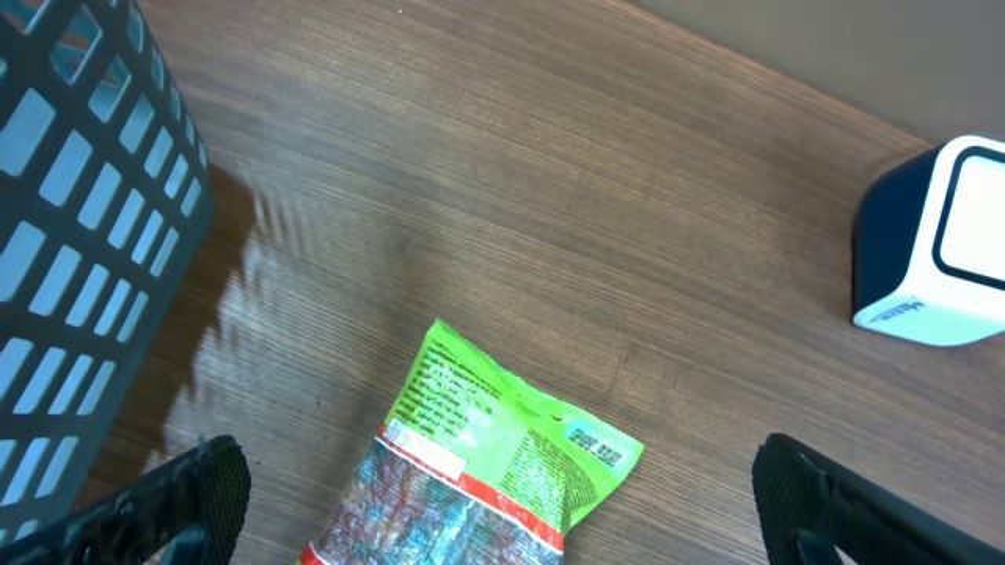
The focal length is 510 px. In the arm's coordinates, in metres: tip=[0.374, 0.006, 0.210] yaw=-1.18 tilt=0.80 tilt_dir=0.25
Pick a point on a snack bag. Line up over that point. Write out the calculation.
Snack bag: at (493, 463)
Where the gripper would land: (449, 461)
Offset right in the picture ≈ 0.024 m
Offset up in the picture ≈ -0.001 m
Picture right, in the arm's axes = (cos(yaw), sin(yaw)) = (cos(-1.18), sin(-1.18)) = (0.381, -0.925)
Picture up, in the arm's axes = (-sin(yaw), cos(yaw)) = (0.925, 0.381)
Move = offset right × picture right + offset up × picture up = 0.024 × (0.381, -0.925) + (-0.001) × (0.925, 0.381) = (0.008, -0.023) m
New position = tip + move = (0.374, 0.006) + (0.008, -0.023) = (0.382, -0.017) m
Length of the move = √(0.008² + (-0.023)²) = 0.024 m
Lined up to begin with (within 0.02 m)? 0.024 ≥ 0.02, so no
